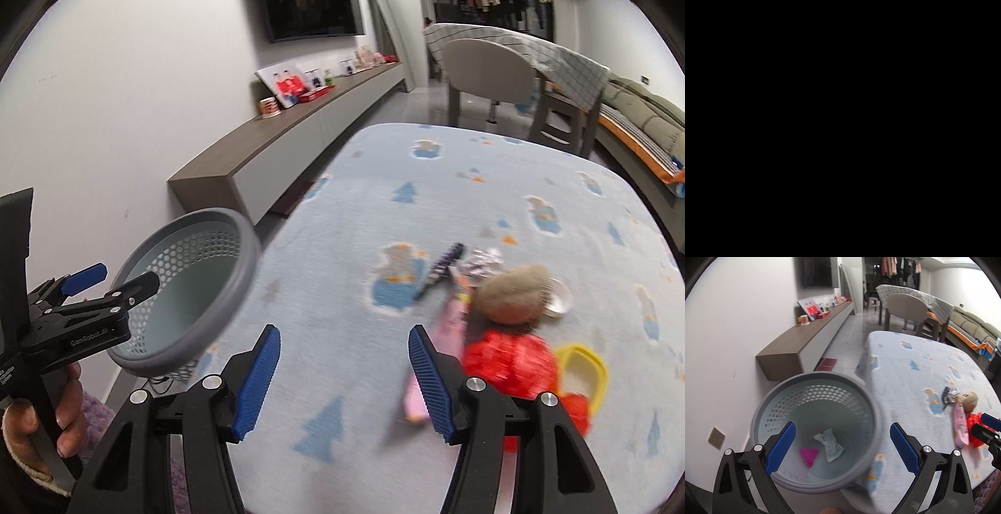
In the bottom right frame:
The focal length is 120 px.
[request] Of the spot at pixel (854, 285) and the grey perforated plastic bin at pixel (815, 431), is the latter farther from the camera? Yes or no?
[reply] No
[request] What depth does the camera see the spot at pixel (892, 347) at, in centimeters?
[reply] I'd estimate 42.3 centimeters.
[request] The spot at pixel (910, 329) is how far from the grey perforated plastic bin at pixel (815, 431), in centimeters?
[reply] The distance is about 252.6 centimeters.
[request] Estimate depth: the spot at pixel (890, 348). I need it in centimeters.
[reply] Looks like 41.2 centimeters.
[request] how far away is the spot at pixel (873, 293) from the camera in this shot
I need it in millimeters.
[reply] Maybe 3175 millimeters.
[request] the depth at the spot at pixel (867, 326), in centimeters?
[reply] Approximately 197.9 centimeters.
